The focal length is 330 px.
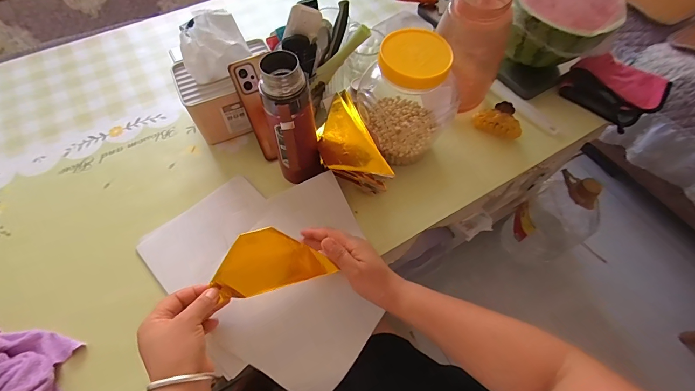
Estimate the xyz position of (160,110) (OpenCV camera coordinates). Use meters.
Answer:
(-0.362, -0.164, 0.648)

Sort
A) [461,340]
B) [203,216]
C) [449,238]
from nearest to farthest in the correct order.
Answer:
[461,340], [203,216], [449,238]

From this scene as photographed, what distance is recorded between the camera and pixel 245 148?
0.60 meters

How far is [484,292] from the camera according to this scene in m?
1.38

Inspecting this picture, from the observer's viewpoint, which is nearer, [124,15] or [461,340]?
[461,340]

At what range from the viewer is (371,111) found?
1.875ft

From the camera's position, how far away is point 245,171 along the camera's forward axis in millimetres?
590

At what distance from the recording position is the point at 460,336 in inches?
15.41

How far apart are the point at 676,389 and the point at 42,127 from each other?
71.66 inches

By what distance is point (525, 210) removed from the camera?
2.941 ft

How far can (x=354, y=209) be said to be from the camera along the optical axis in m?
0.54

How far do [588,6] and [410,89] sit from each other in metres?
0.39

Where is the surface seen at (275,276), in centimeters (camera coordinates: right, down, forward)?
(-9.0, 10.0, 41.4)

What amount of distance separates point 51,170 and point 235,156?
1.016 ft

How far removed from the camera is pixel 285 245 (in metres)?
0.42

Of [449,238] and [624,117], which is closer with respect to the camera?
[624,117]

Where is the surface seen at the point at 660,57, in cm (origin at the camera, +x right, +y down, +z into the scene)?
(76.8, -33.9, 82.2)

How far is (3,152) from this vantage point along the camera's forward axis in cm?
59.6

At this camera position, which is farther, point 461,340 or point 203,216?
point 203,216

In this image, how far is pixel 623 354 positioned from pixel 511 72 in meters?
1.11

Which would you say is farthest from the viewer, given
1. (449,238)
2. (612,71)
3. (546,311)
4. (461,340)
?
(546,311)

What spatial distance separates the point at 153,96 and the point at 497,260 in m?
1.21

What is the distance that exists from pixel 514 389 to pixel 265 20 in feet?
2.76
